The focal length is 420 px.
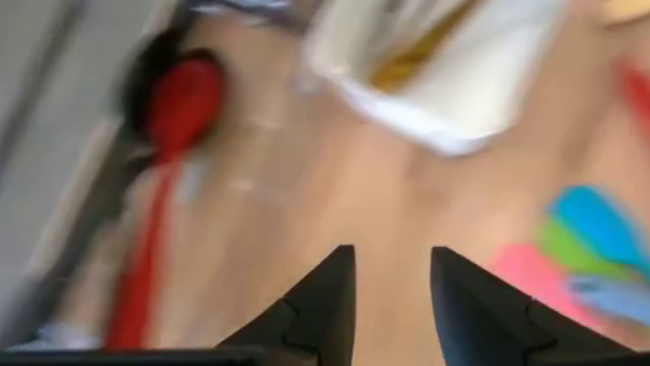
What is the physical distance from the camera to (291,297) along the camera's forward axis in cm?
7.6

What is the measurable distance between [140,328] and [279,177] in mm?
152

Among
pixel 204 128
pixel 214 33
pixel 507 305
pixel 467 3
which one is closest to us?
pixel 507 305

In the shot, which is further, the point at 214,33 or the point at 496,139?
the point at 214,33

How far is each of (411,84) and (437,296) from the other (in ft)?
0.88

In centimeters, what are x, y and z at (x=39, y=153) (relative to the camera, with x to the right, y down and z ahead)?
(-26.5, -2.7, 41.1)

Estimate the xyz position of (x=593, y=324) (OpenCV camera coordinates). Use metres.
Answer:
(0.189, 0.100, 0.281)

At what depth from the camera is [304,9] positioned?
0.35m

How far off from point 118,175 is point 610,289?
388 millimetres

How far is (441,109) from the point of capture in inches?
12.99

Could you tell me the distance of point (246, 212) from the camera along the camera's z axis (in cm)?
35.1

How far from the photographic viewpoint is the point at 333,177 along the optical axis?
1.123ft

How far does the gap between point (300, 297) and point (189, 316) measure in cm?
30.0

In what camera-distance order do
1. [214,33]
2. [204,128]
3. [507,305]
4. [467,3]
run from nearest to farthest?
[507,305]
[467,3]
[204,128]
[214,33]

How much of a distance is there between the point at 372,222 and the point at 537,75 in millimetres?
175

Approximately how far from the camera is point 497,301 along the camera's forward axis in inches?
2.83

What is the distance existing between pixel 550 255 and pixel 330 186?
0.17 meters

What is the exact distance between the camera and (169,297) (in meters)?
0.35

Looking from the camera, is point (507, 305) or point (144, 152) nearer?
point (507, 305)

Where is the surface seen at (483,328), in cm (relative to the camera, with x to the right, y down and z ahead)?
(2.7, 2.5, 6.9)

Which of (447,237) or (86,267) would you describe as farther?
(86,267)

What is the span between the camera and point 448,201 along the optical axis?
0.32 metres

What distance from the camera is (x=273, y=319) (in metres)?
0.07
